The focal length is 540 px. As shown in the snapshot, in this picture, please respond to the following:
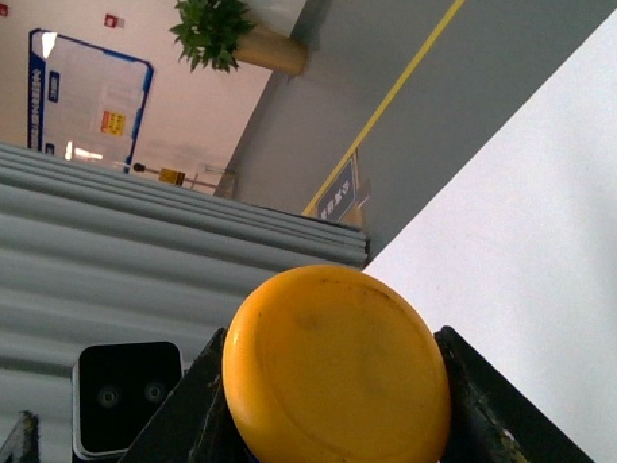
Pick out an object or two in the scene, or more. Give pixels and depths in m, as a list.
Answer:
- yellow button (332, 382): 0.076 m

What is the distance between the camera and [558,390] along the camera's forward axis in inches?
15.65

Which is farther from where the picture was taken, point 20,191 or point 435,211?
point 20,191

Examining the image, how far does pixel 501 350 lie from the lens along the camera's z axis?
1.503 ft

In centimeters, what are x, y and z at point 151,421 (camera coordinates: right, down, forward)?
(-2.1, 2.6, 7.2)

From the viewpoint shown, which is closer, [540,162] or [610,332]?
[610,332]

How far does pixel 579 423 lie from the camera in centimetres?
37.5

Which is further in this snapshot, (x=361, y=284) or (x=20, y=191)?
(x=20, y=191)

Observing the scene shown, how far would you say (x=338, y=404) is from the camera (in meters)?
0.075

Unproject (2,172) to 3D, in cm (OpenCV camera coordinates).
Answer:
(-106.6, -20.7, 179.9)

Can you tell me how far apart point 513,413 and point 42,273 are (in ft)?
6.092

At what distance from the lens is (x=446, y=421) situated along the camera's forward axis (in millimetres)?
83

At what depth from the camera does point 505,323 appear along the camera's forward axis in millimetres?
462

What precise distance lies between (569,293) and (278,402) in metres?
0.389

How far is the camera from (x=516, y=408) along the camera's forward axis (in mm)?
79

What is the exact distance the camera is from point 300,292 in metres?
0.082

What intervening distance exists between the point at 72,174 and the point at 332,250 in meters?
1.079

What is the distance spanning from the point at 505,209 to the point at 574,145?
0.083m
